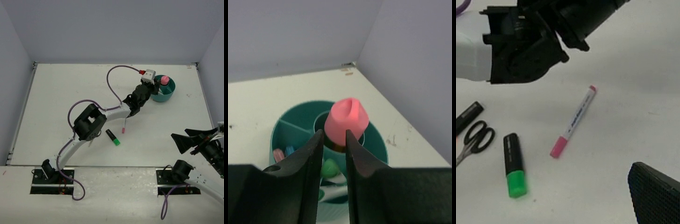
is the green highlighter seen at (512, 150) closer than 91 centimeters to the camera

yes

Tell me: pixel (512, 206) or pixel (651, 216), which is nearer the camera?

pixel (651, 216)

Based on this photo, what's the distance between pixel (623, 45) and the green highlighter seen at (512, 150) (centimeters)? No need to be exact.

24 centimeters

Tell me if pixel (679, 130) is farther away than pixel (623, 45).

no

How far is pixel (672, 222) located from pixel (462, 195) (centimeters)? No need to be exact.

49 centimeters

How far back from the lens is pixel (462, 195) (centimeters)? No need to be exact.

55 centimeters

Find the distance between pixel (589, 202) and the camera. Answer in centimeters. No need to be exact.

47 centimeters

Could you work out the distance between pixel (651, 216) and pixel (679, 130) (centimeters)? No need to be exact.

37 centimeters

